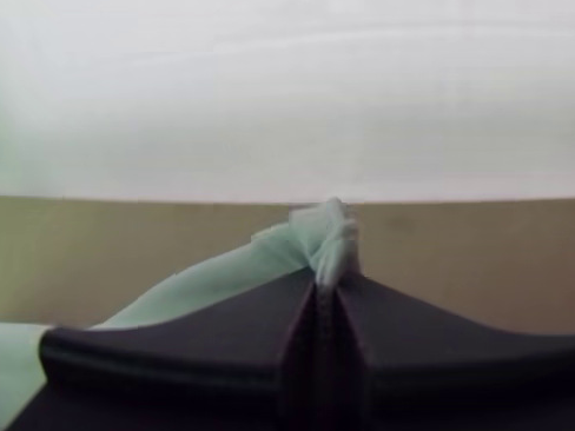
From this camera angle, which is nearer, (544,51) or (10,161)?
(544,51)

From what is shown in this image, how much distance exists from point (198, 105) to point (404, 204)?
0.309 meters

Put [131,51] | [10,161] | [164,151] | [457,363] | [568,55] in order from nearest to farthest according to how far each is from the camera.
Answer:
[457,363]
[568,55]
[131,51]
[164,151]
[10,161]

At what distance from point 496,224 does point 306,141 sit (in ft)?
0.886

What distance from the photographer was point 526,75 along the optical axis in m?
0.405

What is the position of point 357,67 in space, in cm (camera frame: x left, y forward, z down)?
(-8.2, 45.1, -17.4)

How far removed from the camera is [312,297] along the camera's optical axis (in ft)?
0.275

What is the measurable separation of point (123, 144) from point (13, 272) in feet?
0.963

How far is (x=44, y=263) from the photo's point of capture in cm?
56.5

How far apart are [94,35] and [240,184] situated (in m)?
0.312

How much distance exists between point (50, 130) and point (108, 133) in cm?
14.1

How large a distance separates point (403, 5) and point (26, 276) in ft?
2.170

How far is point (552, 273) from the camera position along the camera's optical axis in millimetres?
383

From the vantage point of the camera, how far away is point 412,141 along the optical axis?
0.499m

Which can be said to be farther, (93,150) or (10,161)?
(10,161)

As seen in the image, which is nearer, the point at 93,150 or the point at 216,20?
the point at 216,20

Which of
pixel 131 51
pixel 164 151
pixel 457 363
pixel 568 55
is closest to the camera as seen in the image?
pixel 457 363

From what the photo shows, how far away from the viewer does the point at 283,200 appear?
0.606m

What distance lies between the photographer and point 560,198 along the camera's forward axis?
459mm

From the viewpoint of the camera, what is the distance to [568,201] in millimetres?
451

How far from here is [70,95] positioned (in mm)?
565

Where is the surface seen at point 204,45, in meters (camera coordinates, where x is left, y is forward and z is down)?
(0.108, 0.472, -0.211)

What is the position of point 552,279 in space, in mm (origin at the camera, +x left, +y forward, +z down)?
(-290, 378, 80)
